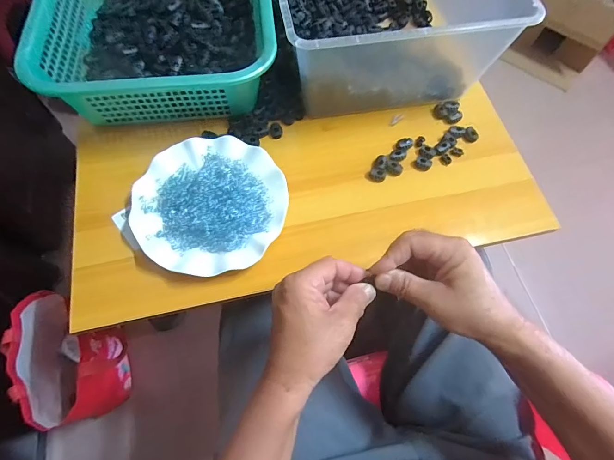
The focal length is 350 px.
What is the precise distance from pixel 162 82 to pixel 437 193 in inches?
14.51

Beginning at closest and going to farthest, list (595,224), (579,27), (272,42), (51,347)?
1. (272,42)
2. (51,347)
3. (579,27)
4. (595,224)

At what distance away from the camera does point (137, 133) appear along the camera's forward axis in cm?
49.0

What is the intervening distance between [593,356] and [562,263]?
1.226 feet

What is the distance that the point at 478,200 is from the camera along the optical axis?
449 millimetres

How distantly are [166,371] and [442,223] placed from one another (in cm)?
71.7

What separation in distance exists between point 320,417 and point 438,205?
30.3cm

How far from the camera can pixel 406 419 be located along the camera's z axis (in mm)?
444

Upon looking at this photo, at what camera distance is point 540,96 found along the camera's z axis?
4.208 feet

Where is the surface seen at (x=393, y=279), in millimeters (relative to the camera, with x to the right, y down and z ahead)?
(80, 46, 324)

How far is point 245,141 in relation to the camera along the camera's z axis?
1.569 ft

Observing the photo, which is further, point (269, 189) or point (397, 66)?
point (397, 66)

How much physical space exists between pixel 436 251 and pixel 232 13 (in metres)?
0.46

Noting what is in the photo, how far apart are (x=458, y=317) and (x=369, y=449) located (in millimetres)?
224

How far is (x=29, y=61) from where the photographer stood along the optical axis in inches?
16.08

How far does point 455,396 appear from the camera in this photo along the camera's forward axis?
426mm

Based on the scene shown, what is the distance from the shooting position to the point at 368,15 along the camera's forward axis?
0.57m

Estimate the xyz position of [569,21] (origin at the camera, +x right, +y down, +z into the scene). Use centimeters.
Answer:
(83.6, -66.4, 111.3)

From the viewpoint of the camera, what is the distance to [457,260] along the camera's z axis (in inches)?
11.77

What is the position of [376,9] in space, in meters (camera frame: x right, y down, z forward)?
(0.116, -0.367, 0.581)

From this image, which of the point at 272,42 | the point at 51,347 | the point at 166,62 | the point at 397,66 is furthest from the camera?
the point at 51,347

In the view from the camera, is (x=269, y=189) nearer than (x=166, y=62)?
Yes

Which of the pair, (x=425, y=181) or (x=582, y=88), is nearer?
(x=425, y=181)
